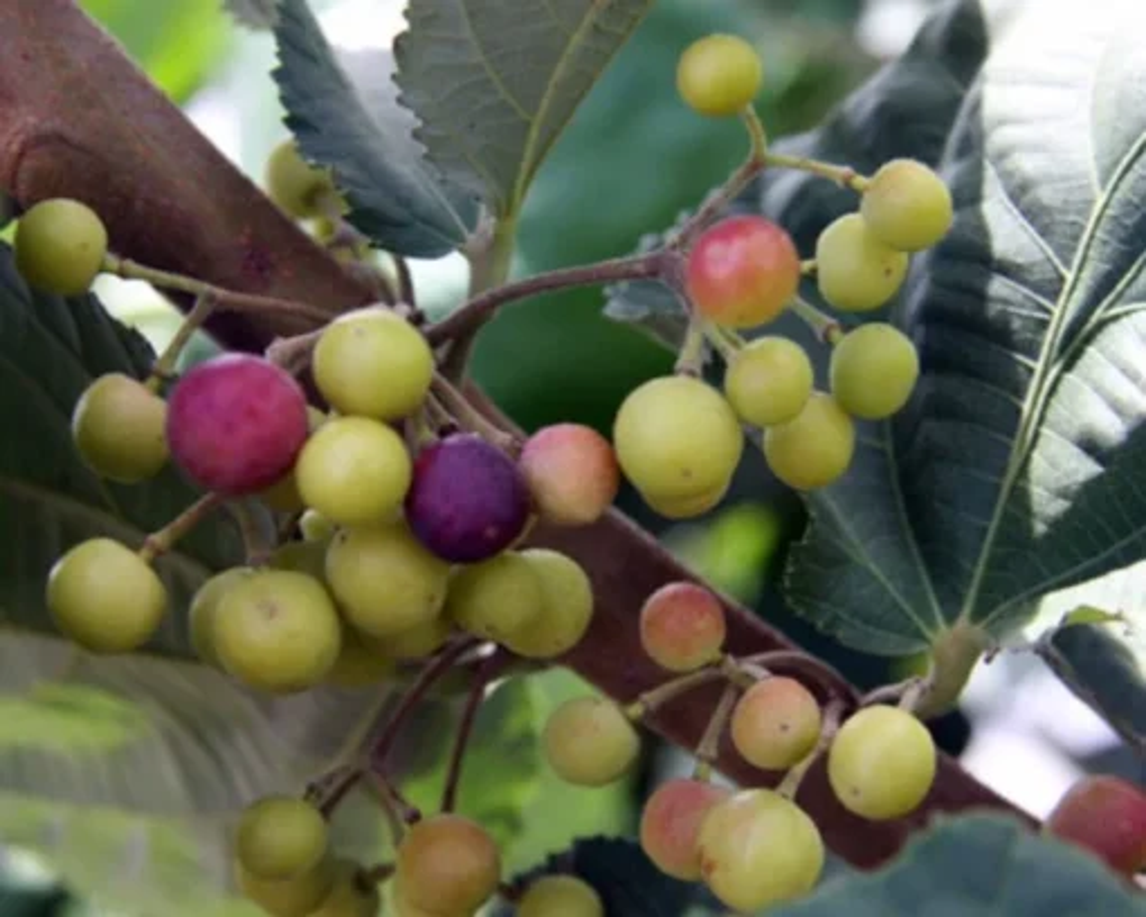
For this image, determine the depth of the berry stem at (544,286). Answer in a sentence.
The range from the camera to the berry stem at (544,286) is 237 mm.
Check whether the point at (1007,567) lies at a greater depth than the round fruit at (237,423).
yes
How far away from the viewer does the point at (223,783) sit? Answer in a sentence.
The point at (223,783) appears at a camera distance of 286 mm.
